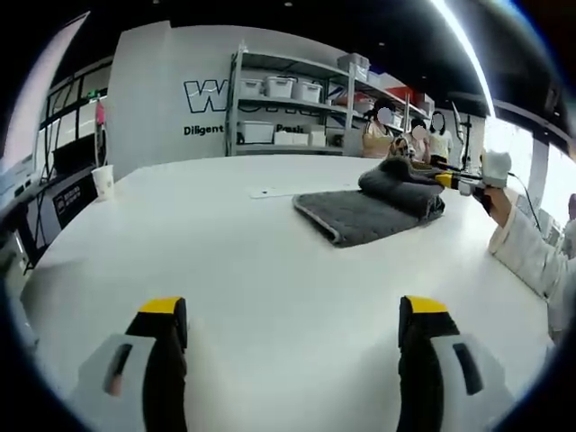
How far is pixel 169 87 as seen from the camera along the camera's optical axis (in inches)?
64.10

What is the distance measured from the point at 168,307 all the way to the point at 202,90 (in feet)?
8.829

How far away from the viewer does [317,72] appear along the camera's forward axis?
2.125 meters

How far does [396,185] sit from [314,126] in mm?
2496

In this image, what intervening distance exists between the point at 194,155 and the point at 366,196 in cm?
245.7

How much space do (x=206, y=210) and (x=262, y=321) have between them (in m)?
0.233

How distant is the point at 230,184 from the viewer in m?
0.452

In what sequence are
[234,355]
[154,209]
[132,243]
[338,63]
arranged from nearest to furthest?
[234,355] → [132,243] → [154,209] → [338,63]

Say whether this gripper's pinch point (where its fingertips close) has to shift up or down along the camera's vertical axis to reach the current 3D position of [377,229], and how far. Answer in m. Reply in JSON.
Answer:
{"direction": "up", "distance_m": 0.031}

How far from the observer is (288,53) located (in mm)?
2080

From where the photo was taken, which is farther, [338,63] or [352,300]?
[338,63]

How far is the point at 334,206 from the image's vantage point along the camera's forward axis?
30.2 cm

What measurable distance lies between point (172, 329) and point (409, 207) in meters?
0.379

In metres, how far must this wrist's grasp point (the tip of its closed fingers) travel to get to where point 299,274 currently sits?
0.056

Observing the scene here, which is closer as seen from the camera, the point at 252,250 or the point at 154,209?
the point at 252,250

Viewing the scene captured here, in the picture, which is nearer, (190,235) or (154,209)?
(190,235)

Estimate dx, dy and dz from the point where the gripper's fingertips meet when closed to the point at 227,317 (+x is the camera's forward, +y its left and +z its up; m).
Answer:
(0.002, 0.047, -0.028)

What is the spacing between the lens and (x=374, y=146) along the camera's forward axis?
4.729 ft

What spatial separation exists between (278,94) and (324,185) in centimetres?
184.0

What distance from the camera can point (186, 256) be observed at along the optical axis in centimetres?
18.7

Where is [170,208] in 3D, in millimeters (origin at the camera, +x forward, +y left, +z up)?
(302, 224, 14)

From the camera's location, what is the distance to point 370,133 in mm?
1423

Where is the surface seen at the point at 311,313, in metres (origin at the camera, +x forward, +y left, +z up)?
(0.137, -0.016, -0.078)

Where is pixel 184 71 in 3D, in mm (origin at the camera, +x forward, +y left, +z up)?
(1623, 1375, 1867)

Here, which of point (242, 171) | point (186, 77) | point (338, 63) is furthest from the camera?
point (338, 63)

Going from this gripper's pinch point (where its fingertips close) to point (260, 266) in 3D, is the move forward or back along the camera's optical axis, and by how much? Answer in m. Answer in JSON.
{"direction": "forward", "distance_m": 0.063}

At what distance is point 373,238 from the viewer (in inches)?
9.55
